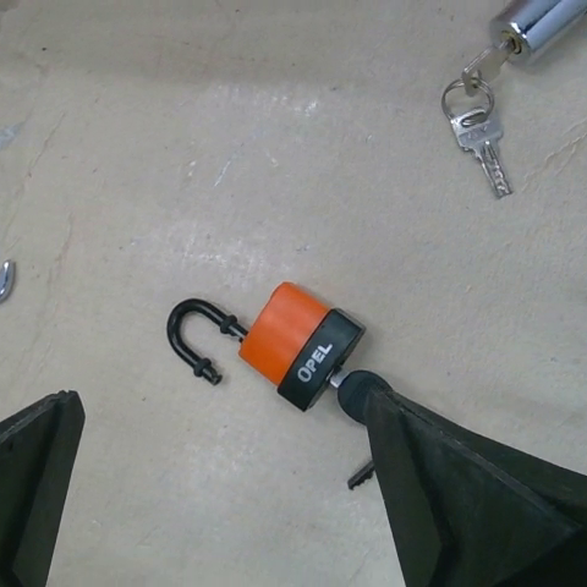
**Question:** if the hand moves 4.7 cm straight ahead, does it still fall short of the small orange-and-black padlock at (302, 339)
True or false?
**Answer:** true

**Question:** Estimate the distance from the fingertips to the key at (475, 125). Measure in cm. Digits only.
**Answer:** 16.9

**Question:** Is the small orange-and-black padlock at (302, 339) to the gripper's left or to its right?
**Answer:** right

